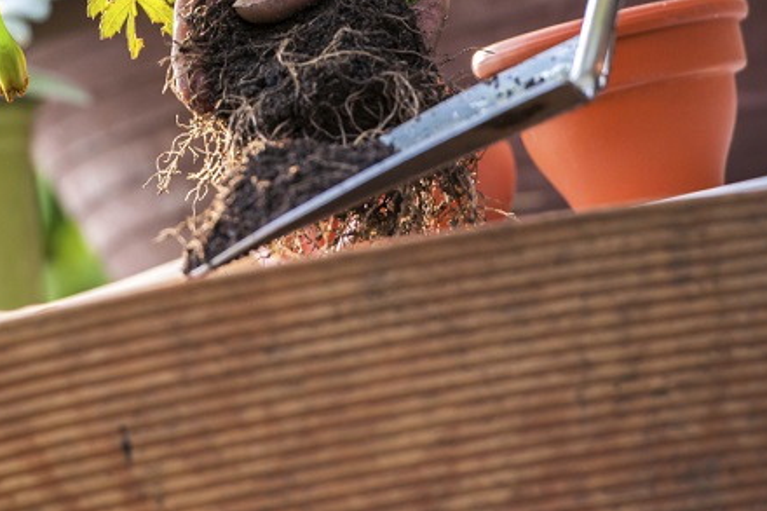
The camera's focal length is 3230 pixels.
### Depth estimate for the gardening trowel, please. A rough figure will do.
Roughly 100 cm

### need width of the orange plastic pot near (642,103)
A rough figure will do.
Roughly 10 cm

